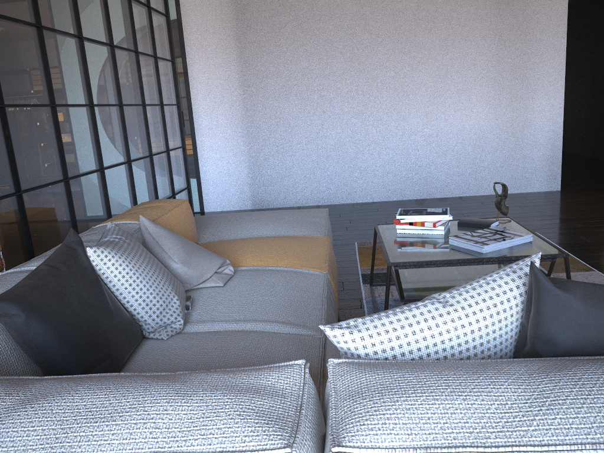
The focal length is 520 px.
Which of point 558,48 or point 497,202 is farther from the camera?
point 558,48

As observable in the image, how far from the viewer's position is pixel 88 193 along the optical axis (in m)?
2.94

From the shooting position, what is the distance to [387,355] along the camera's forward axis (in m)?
0.96

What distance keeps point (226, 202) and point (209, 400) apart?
522 centimetres

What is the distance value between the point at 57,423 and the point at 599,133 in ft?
28.4

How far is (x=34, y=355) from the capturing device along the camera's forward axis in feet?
4.33

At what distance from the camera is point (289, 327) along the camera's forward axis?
173 centimetres

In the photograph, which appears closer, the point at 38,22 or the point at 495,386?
the point at 495,386

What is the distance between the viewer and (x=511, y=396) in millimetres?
768

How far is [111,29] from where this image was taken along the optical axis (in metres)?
3.36

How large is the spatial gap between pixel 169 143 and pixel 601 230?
3.52 meters

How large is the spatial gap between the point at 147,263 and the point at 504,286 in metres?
1.17

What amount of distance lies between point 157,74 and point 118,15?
744mm

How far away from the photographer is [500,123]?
18.3 ft

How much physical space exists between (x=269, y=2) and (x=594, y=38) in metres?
5.27

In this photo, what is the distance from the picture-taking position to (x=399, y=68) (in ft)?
18.1

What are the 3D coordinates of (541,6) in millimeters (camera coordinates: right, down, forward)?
(2420, -2252, 5280)

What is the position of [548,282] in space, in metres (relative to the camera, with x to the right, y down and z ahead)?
(0.44, 0.10, 0.94)

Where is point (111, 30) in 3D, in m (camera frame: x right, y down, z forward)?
(-1.22, -1.28, 3.35)

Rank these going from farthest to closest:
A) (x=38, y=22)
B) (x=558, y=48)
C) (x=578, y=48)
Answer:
(x=578, y=48) → (x=558, y=48) → (x=38, y=22)

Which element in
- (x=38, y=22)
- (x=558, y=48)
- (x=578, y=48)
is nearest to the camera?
(x=38, y=22)

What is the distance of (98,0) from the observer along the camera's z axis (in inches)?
127
